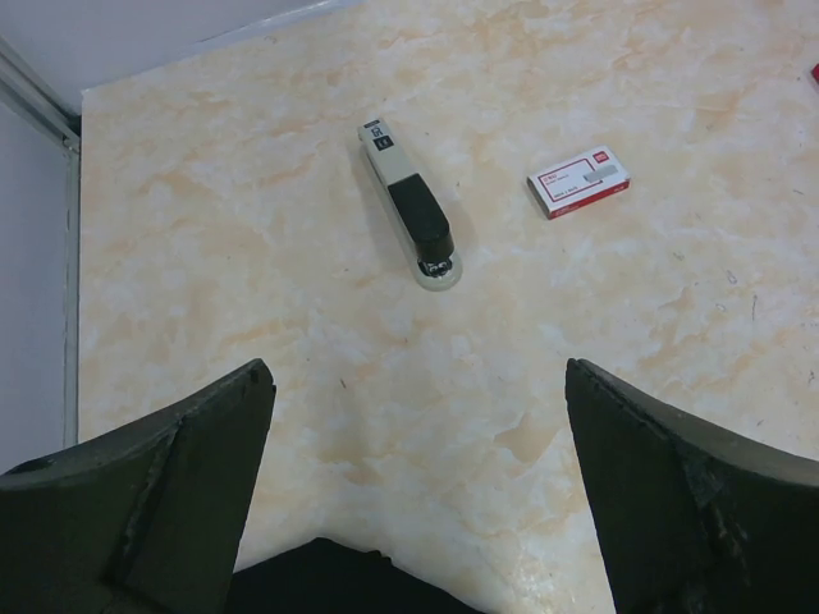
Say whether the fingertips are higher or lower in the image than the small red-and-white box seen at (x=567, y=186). Lower.
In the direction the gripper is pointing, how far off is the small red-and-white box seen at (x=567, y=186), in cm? 24.0cm.
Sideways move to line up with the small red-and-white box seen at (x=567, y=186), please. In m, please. Right: 0.114m.
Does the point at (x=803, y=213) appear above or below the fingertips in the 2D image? Above.
